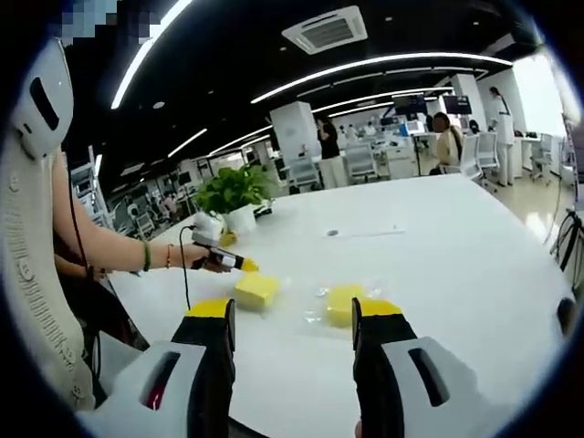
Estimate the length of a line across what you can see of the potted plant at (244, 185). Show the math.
Actual span ≈ 29.3 cm
Edge pixels: (222, 215), (259, 166)
Span in the image = sqrt((259 - 222)^2 + (215 - 166)^2) = 61 px
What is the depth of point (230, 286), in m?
0.52
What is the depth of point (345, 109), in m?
5.48
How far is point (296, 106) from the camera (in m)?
4.75
